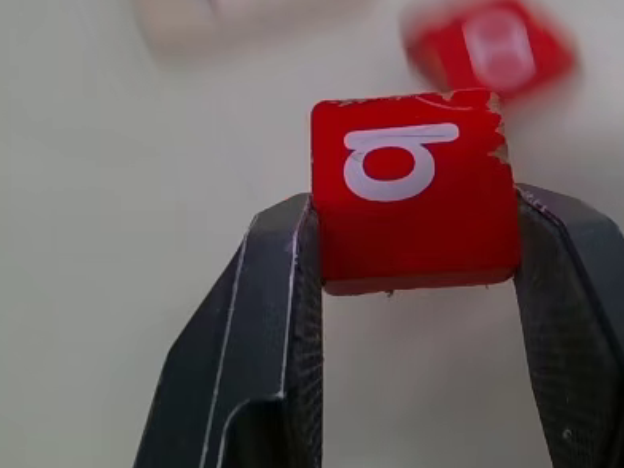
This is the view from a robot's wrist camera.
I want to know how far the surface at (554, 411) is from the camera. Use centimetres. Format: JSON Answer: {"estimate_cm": 7.7}
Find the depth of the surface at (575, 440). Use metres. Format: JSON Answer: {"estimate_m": 0.070}
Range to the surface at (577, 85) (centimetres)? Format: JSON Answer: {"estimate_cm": 13.5}
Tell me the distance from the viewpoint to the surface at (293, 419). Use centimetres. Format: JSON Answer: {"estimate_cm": 6.4}
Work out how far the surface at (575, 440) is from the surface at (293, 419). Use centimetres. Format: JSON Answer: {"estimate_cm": 3.2}
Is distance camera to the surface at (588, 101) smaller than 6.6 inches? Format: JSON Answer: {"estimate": true}
